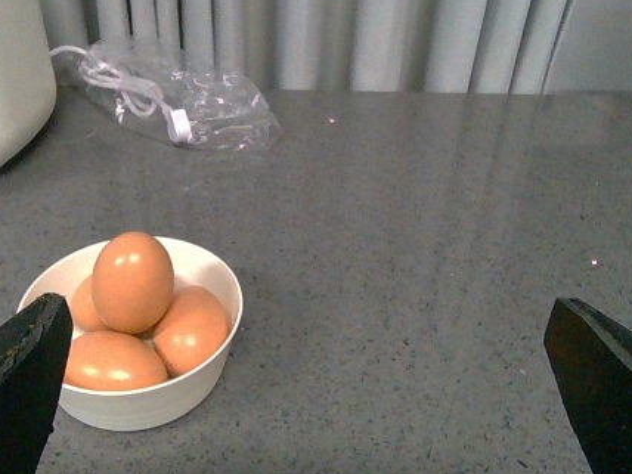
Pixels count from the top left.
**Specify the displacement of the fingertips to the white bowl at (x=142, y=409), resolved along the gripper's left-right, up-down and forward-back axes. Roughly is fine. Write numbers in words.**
Two inches to the left / six inches down / four inches forward.

